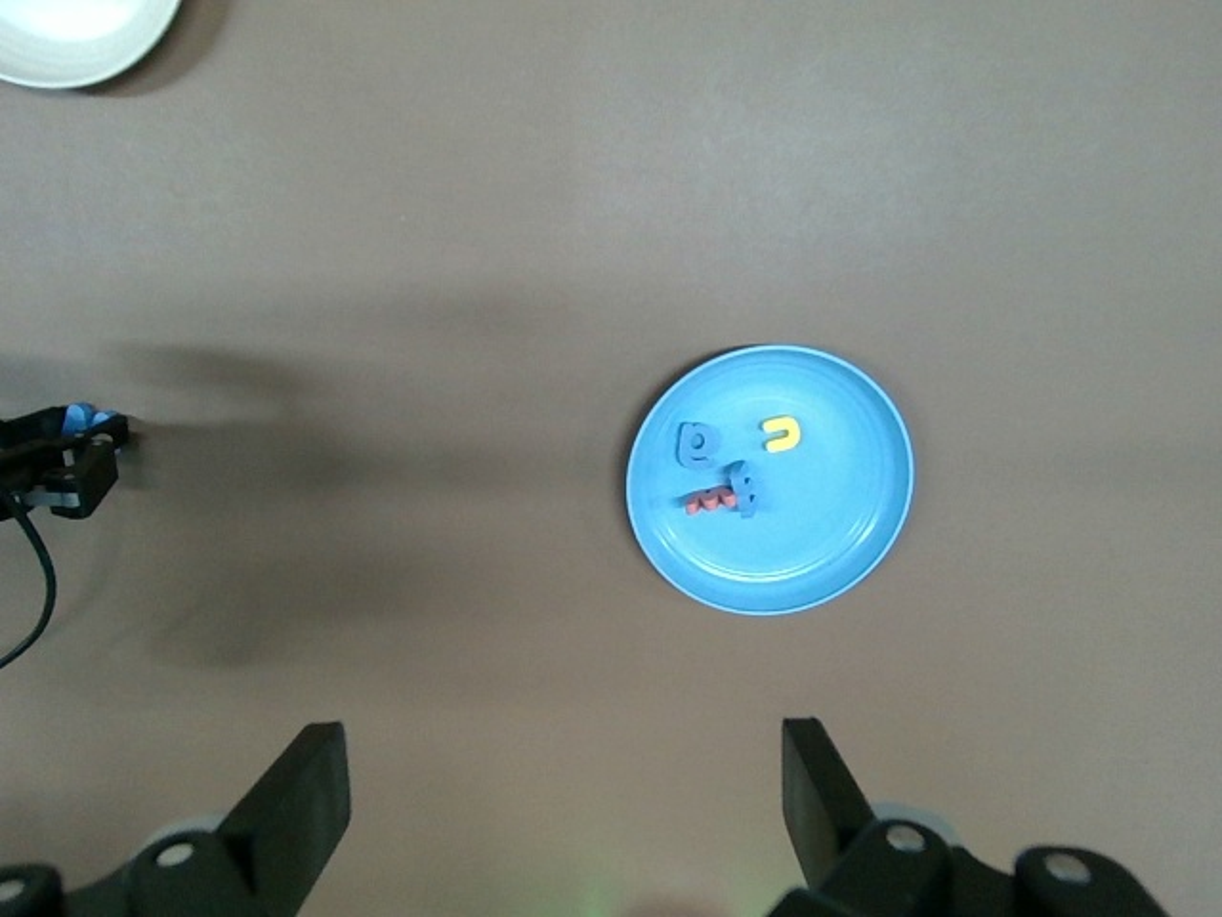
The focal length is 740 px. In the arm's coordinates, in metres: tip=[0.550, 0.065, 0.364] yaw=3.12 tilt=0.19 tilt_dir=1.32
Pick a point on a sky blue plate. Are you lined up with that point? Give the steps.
Sky blue plate: at (783, 553)
Going straight down, the gripper lands at: (616, 391)
Error right in the picture ~ 0.123 m
Error up in the picture ~ -0.120 m
Picture right, in the arm's axes = (cos(yaw), sin(yaw)) = (cos(3.12), sin(3.12)) = (-1.000, 0.022)
Picture up, in the arm's axes = (-sin(yaw), cos(yaw)) = (-0.022, -1.000)
Move = error right * picture right + error up * picture up = 0.123 * (-1.000, 0.022) + (-0.120) * (-0.022, -1.000) = (-0.120, 0.123) m
New position = tip + move = (0.550, 0.065) + (-0.120, 0.123) = (0.430, 0.188) m
Distance to move = sqrt((-0.120)**2 + 0.123**2) = 0.172 m
Lined up (within 0.02 m)? 0.172 >= 0.02, so no
